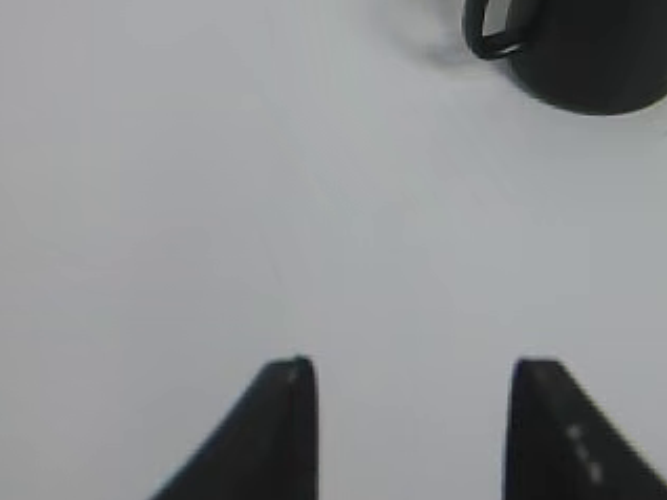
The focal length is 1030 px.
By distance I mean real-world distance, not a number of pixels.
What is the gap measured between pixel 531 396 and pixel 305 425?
2.4 cm

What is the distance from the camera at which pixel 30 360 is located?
1.322 ft

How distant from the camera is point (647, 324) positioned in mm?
408

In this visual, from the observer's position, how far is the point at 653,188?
0.451 m

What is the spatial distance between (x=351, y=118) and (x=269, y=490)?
0.399m

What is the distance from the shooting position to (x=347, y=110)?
1.589ft

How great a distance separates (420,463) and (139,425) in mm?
102

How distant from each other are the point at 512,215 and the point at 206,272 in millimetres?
132

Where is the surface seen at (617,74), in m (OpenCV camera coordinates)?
(0.128, -0.079, 0.456)

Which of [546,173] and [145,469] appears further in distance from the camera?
[546,173]

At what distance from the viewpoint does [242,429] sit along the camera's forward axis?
0.329 feet

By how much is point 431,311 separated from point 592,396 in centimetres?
7.0

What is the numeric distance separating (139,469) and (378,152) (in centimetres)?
17.5

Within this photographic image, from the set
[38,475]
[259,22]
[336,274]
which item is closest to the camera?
[38,475]

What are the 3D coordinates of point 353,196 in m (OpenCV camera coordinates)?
(0.009, -0.023, 0.450)

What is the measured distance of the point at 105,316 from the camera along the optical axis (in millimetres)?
414

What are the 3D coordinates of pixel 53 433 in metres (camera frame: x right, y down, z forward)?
(-0.100, 0.065, 0.384)

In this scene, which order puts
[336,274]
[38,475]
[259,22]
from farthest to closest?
[259,22]
[336,274]
[38,475]

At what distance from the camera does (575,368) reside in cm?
39.6

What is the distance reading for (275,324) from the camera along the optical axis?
0.411 metres

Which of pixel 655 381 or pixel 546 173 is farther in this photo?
pixel 546 173

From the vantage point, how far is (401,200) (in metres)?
0.449
